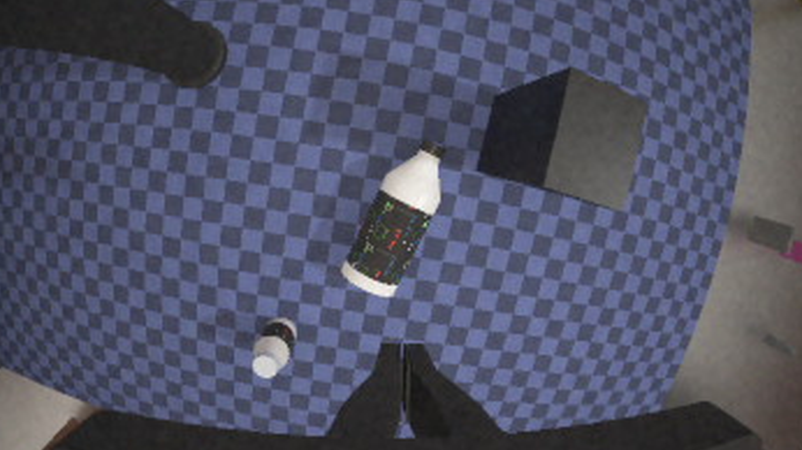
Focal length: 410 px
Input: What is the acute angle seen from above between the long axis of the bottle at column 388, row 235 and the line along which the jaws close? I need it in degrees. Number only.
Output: 65
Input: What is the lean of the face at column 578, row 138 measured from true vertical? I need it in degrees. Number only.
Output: 90
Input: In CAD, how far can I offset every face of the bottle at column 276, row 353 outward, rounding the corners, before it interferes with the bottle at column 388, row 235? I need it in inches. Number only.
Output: 4.5
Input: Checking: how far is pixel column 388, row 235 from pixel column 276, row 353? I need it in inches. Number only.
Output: 7.6
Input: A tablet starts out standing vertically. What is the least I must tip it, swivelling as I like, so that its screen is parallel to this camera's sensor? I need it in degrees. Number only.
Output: 79
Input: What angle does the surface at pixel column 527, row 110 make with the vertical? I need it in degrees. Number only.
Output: 0
